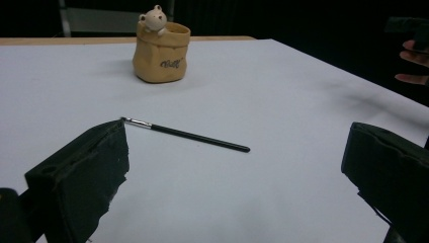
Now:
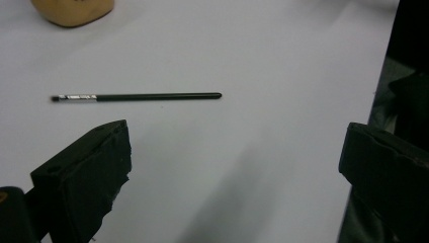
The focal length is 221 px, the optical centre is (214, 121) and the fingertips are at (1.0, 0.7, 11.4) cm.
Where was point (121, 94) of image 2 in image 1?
[170, 129]
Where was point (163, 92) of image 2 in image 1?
[202, 136]
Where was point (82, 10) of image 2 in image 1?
[161, 73]
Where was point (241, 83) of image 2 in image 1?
[269, 146]
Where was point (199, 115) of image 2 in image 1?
[227, 160]
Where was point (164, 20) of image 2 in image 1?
[217, 92]
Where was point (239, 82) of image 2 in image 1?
[267, 145]
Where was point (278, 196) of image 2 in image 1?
out of view
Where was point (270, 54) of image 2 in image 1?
[301, 132]
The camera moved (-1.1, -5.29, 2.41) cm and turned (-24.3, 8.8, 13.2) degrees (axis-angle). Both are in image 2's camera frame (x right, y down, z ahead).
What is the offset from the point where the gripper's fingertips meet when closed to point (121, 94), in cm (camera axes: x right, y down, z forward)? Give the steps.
In image 1: (170, 129)
Lens distortion: small
With the camera's turn undone = (170, 129) rotated by (24.3, -8.8, -13.2) degrees = (120, 45)
Parallax in y = 45 − 94 = -49 px
Pixels from centre = 45 − 121 = -76 px
Depth = (focal length × move down − pixels from centre × move ahead) / parallax = (221 × (-5.29) − (-76) × 2.41) / (-49) = (-1169.09 − (-183.16)) / (-49) = -985.93 / (-49) = 20.1 cm
Right of the camera = (x − centre x) × depth / focal length = (121 − 214) × 20.1 / 221 = -8.5 cm
Down from the camera = (y − centre y) × depth / focal length = (94 − 121) × 20.1 / 221 = -2.5 cm
From the fingertips = (right, down, depth) − fingertips = (-8.5, -2.5, 20.1) − (1.0, 0.7, 11.4) = (-9.5, -3.2, 8.7) cm
Between the fingers? no
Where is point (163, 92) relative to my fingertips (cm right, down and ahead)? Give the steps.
In image 1: (202, 136)
Lens distortion: small
With the camera's turn undone = (202, 136) rotated by (24.3, -8.8, -13.2) degrees = (158, 46)
Parallax in y = 46 − 92 = -46 px
Pixels from centre = 46 − 121 = -75 px
Depth = (focal length × move down − pixels from centre × move ahead) / parallax = (221 × (-5.29) − (-75) × 2.41) / (-46) = (-1169.09 − (-180.75)) / (-46) = -988.34 / (-46) = 21.5 cm
Right of the camera = (x − centre x) × depth / focal length = (163 − 214) × 21.5 / 221 = -5.0 cm
Down from the camera = (y − centre y) × depth / focal length = (92 − 121) × 21.5 / 221 = -2.8 cm
From the fingertips = (right, down, depth) − fingertips = (-5.0, -2.8, 21.5) − (1.0, 0.7, 11.4) = (-6.0, -3.5, 10.1) cm
Between the fingers? no
